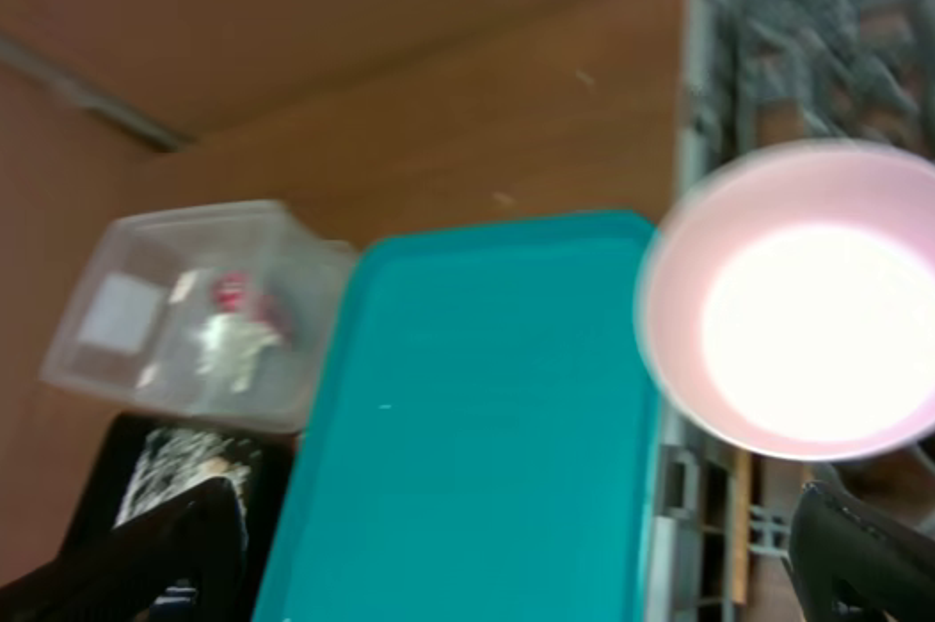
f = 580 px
- end effector tip to the teal tray at pixel (x=466, y=391) distance: 340 millimetres
- the wide bowl at pixel (x=825, y=303) distance (gripper tips): 181 millimetres
